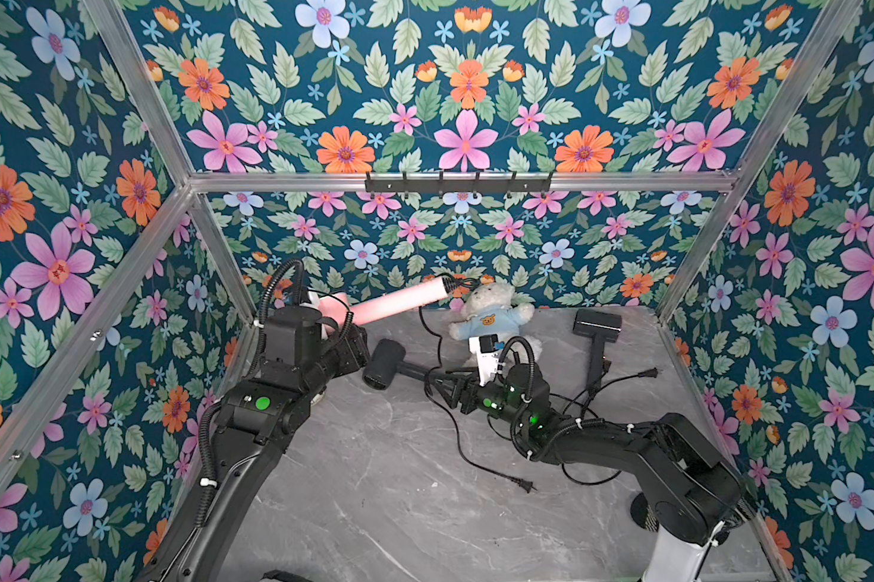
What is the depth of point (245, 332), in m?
1.249
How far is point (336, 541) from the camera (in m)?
0.845
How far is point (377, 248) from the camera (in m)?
1.103
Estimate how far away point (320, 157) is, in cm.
92.1
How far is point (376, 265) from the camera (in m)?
1.145
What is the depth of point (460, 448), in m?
0.955
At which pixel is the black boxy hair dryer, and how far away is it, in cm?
(603, 326), 112.2 cm
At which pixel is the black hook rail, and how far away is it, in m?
(406, 185), 0.941 m
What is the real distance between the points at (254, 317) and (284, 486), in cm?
54.5
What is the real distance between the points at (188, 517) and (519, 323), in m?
0.837
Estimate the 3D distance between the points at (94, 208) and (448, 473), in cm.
80.0
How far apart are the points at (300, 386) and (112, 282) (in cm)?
45.6
